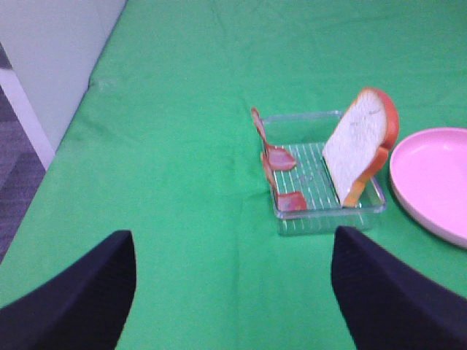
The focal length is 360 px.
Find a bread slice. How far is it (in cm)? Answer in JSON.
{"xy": [355, 151], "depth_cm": 46.7}
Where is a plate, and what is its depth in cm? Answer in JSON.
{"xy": [428, 162], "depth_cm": 53.3}
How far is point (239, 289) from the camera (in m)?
0.409
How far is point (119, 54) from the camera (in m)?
0.826
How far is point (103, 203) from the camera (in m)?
0.507
